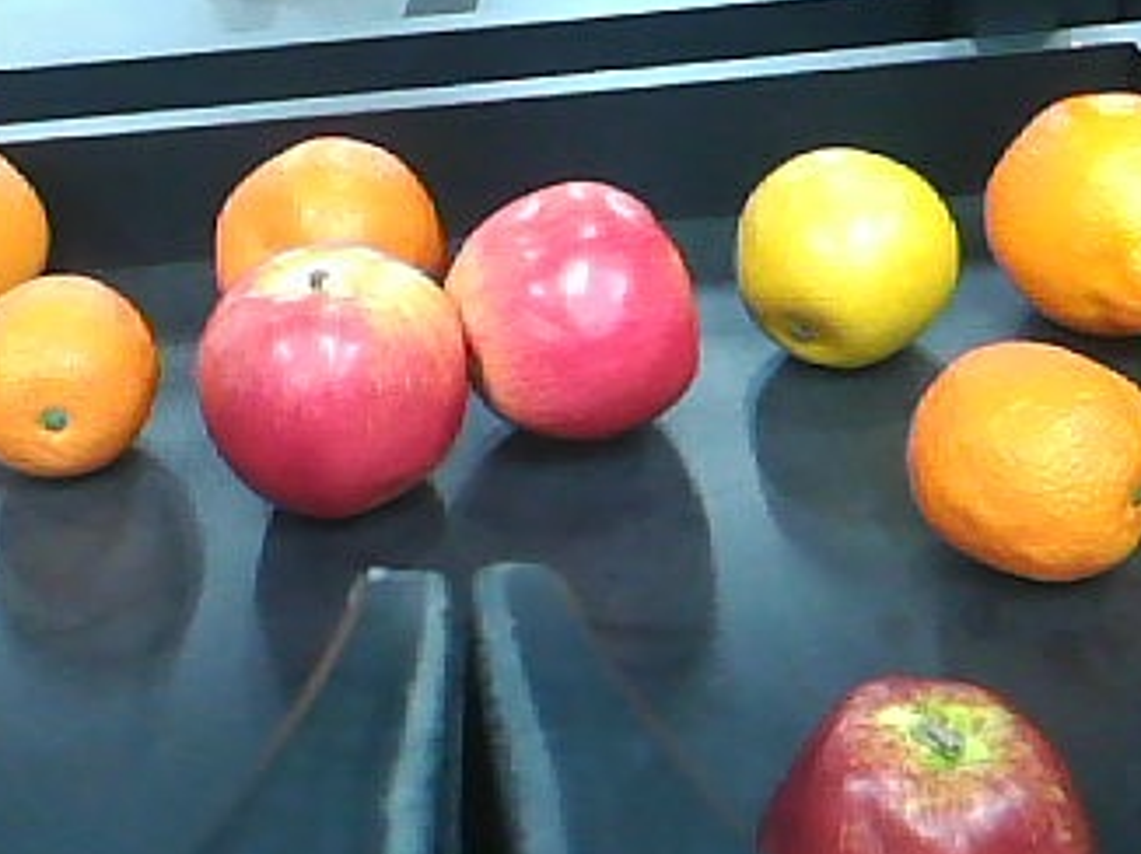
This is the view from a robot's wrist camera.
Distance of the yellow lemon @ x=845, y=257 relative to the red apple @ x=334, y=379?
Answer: 195mm
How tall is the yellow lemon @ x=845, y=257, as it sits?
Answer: 76mm
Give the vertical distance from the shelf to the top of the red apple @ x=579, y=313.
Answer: 87mm
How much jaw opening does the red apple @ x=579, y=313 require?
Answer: 78mm
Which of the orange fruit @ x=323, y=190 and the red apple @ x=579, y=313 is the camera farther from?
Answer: The orange fruit
